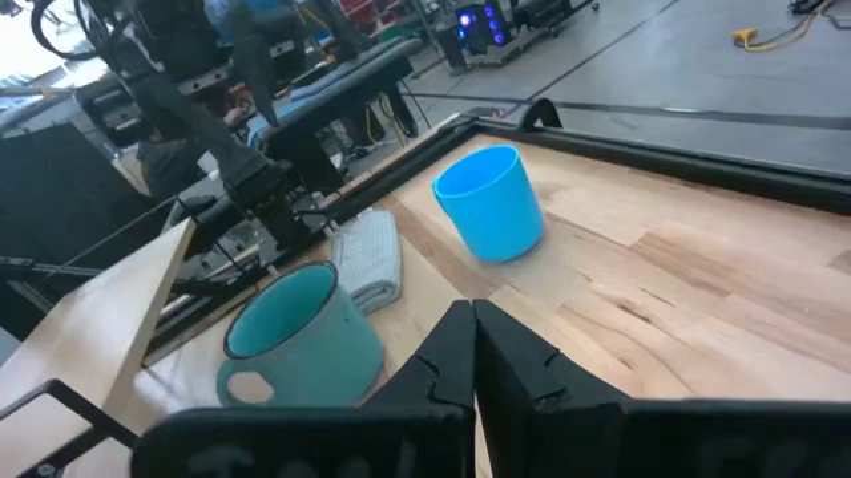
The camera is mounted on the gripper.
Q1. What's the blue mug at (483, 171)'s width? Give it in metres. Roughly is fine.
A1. 0.08 m.

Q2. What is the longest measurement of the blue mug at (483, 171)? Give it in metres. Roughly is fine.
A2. 0.12 m.

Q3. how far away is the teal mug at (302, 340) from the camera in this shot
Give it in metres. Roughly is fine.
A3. 0.33 m.

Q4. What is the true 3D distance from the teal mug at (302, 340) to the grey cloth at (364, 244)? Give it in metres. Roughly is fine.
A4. 0.25 m.

